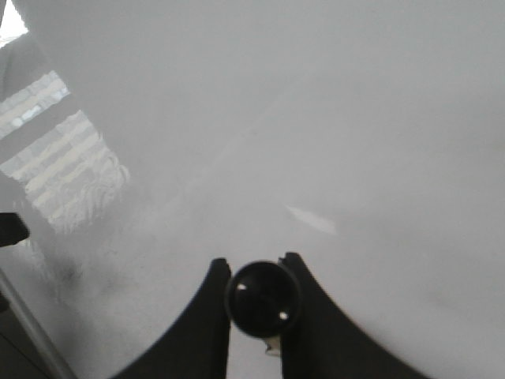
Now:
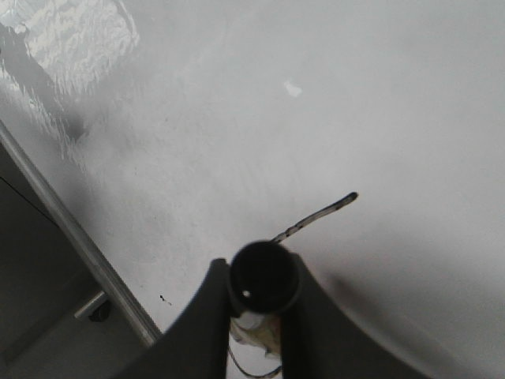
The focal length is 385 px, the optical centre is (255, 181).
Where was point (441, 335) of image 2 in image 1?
out of view
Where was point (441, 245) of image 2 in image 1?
hidden
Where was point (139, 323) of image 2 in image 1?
out of view
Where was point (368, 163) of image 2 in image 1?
hidden
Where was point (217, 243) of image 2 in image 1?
hidden
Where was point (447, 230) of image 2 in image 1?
hidden
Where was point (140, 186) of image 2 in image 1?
[119, 322]
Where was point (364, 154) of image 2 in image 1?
hidden
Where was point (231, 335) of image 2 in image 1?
on the gripper
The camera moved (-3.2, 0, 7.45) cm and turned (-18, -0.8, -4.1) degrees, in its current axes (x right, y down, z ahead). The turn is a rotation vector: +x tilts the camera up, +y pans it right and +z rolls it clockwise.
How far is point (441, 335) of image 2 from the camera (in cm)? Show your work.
Same point in image 1: out of view, so can't triangulate
Estimated depth ≈ 14.1 cm
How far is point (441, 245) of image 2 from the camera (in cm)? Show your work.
Same point in image 1: hidden, so can't triangulate
Estimated depth ≈ 13.9 cm
